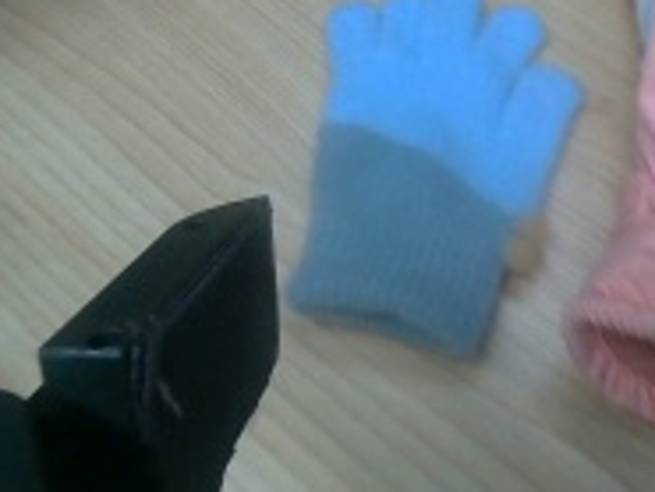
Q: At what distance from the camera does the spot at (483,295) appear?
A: 8.1 inches
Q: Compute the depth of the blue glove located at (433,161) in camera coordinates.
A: 8.9 inches
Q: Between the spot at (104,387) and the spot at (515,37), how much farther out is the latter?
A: 7.2 inches
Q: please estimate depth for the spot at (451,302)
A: 8.0 inches
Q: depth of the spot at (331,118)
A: 9.7 inches
